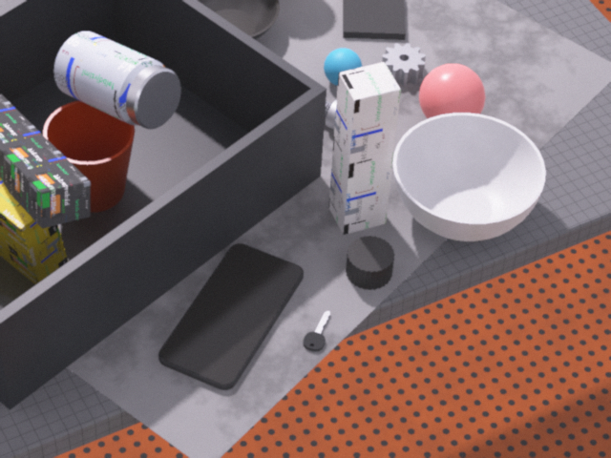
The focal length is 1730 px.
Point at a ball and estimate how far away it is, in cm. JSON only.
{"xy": [340, 63], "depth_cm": 177.2}
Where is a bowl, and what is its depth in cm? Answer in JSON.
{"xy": [468, 176], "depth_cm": 171.4}
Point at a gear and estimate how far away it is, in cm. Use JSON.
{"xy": [405, 63], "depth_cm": 179.8}
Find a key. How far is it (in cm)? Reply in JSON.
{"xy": [316, 336], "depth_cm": 157.8}
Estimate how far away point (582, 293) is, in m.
2.639
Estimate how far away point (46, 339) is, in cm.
149.6
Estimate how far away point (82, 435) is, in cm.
151.6
